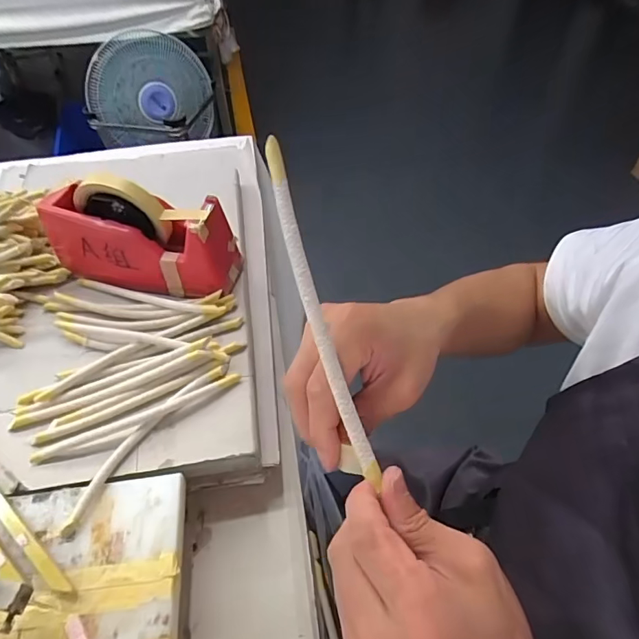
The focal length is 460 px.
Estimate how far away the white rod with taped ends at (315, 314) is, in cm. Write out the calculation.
Edge pixels: (268, 140), (376, 491)
True span ≈ 20.5 cm
Apparent span = √((376 - 268)² + (491 - 140)²) = 367 px
Distance = focal length · true span / apparent span = 460 · 20.5 / 367 = 25.7 cm
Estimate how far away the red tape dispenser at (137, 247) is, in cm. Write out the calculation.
Edge pixels: (39, 219), (241, 255)
True span ≈ 22.5 cm
Apparent span = √((241 - 39)² + (255 - 219)²) = 205 px
Distance = focal length · true span / apparent span = 460 · 22.5 / 205 = 50.5 cm
